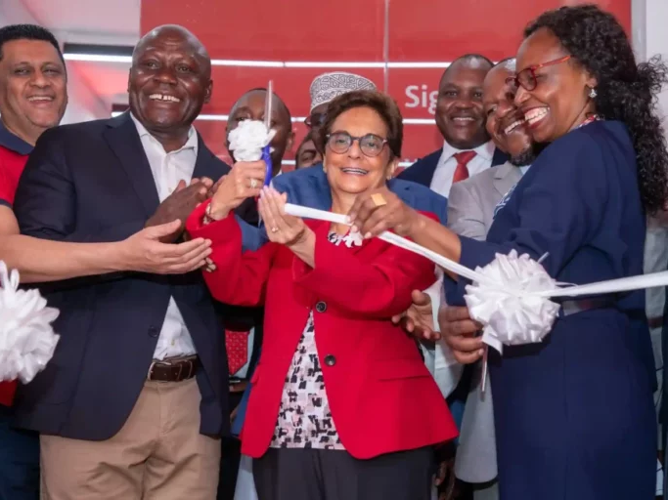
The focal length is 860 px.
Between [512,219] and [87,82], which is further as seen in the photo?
[87,82]

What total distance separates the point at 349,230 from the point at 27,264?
3.54ft

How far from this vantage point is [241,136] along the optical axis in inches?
101

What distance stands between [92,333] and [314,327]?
784 mm

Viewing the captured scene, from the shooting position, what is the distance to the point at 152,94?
337 cm

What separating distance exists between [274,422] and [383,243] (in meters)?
0.69

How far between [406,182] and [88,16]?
14.1 feet

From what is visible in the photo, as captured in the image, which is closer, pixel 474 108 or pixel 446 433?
pixel 446 433

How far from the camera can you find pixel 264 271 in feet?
9.92

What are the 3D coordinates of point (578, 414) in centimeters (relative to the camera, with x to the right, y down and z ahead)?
(66, 45, 233)

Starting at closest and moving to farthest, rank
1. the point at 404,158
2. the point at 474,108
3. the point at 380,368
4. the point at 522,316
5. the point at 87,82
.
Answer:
the point at 522,316, the point at 380,368, the point at 474,108, the point at 404,158, the point at 87,82

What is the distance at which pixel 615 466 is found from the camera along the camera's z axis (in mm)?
2336

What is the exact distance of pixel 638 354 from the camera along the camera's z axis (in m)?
2.50

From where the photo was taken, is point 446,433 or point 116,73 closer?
point 446,433

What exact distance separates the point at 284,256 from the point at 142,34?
3128mm

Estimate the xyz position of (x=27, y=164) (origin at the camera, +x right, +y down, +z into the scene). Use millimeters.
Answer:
(-1118, -313, 3161)

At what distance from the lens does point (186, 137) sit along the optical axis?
346 centimetres

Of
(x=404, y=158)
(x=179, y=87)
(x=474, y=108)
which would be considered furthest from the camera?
(x=404, y=158)

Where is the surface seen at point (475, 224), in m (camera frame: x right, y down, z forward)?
(0.52, -0.10, 3.17)

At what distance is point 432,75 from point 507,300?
365cm

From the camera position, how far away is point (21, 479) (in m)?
3.25

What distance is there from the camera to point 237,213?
343cm

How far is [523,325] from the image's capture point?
226 cm
